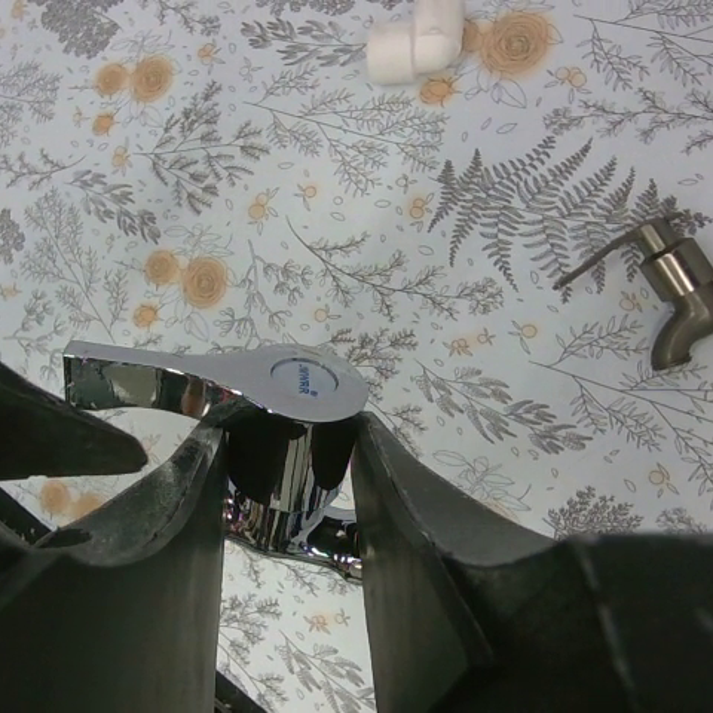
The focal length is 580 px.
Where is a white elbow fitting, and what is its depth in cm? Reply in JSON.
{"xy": [403, 51], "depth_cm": 36.5}
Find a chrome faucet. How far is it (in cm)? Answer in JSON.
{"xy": [291, 441], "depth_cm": 12.5}
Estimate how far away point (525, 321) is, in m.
0.356
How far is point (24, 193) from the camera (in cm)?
50.7
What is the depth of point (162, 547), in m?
0.071
